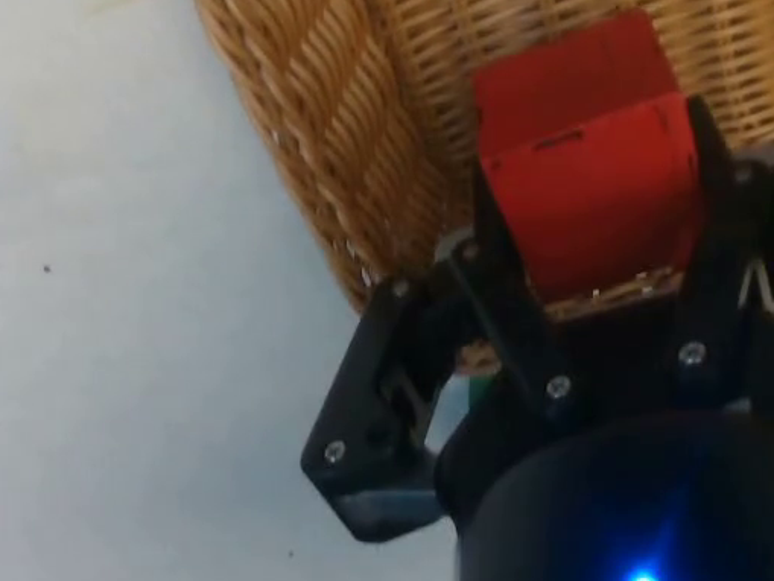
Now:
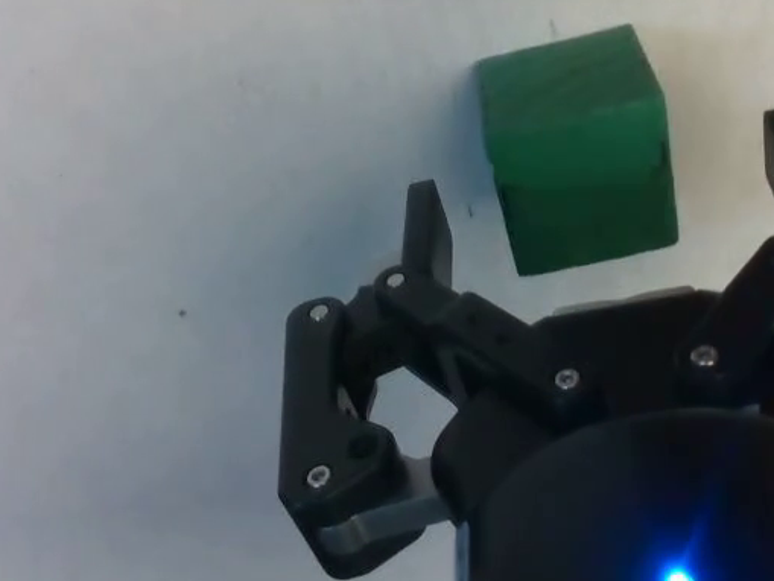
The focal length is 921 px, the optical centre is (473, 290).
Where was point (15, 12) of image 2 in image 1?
[152, 391]
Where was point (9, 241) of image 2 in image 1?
[165, 522]
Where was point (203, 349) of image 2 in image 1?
[309, 576]
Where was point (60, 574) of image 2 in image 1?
out of view
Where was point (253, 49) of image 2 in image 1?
[312, 390]
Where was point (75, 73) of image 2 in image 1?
[195, 419]
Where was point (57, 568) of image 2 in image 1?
out of view
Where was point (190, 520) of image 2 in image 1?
out of view
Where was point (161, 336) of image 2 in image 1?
[278, 571]
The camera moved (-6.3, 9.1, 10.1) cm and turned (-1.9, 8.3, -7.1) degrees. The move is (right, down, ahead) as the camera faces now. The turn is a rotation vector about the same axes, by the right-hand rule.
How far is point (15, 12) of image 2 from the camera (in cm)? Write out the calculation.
Match in image 1: (152, 391)
Lens distortion: small
Without the rotation = (152, 391) rotated by (1.9, -8.3, 7.1) degrees = (-14, 314)
Disparity in y = 314 - 12 = 302 px
Pixels from centre = 314 - 290 = 24 px
Depth = (focal length * move down - pixels from centre * move ahead) / disparity = (921 * 9.1 - 24 * 10.1) / 302 = (8381.1 - 242.4) / 302 = 8138.7 / 302 = 26.9 cm
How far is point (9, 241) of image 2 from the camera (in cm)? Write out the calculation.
Match in image 1: (165, 522)
Lens distortion: small
Without the rotation = (165, 522) rotated by (1.9, -8.3, 7.1) degrees = (-16, 453)
Disparity in y = 453 - 241 = 212 px
Pixels from centre = 453 - 290 = 163 px
Depth = (focal length * move down - pixels from centre * move ahead) / disparity = (921 * 9.1 - 163 * 10.1) / 212 = (8381.1 - 1646.3) / 212 = 6734.8 / 212 = 31.8 cm
